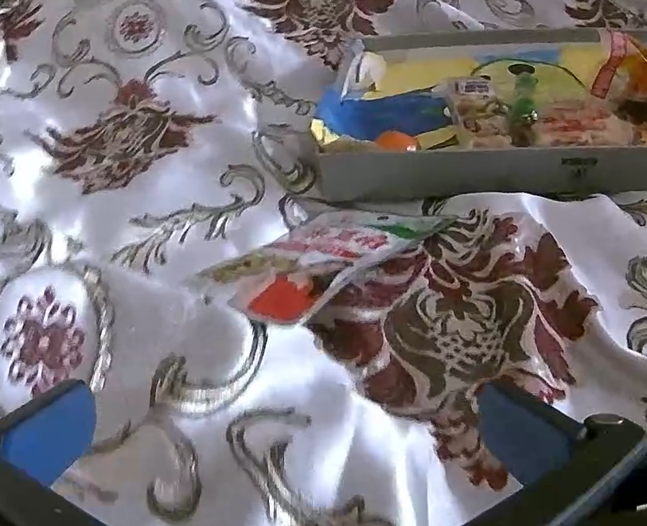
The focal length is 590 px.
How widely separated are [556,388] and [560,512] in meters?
0.18

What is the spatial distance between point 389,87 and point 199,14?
21.3cm

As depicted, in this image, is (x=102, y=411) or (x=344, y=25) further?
(x=344, y=25)

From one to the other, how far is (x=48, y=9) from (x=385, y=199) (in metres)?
0.47

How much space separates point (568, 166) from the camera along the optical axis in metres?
0.35

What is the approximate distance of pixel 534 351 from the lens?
9.32 inches

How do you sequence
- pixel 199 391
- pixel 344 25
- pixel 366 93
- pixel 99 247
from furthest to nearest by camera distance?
pixel 344 25, pixel 366 93, pixel 99 247, pixel 199 391

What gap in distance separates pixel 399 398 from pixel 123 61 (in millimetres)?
447

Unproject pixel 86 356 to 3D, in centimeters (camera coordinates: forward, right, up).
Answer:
(23.2, -9.8, -4.0)

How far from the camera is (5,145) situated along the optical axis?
0.39m

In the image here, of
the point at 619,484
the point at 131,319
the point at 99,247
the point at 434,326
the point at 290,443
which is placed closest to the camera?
the point at 619,484

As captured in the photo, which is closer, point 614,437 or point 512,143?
point 614,437

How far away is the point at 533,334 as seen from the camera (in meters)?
0.24

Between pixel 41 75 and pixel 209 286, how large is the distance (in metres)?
0.41

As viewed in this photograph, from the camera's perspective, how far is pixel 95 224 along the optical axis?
1.091 ft

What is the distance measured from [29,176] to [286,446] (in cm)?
29.6

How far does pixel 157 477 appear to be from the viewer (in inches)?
7.37

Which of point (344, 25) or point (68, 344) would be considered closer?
point (68, 344)

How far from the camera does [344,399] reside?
233 mm

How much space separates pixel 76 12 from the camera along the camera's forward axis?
1.873ft

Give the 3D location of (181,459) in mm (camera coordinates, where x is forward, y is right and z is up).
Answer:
(190, -48, -67)

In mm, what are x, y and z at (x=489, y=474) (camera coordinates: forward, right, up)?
(209, 63, -80)

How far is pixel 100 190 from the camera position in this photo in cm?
38.5
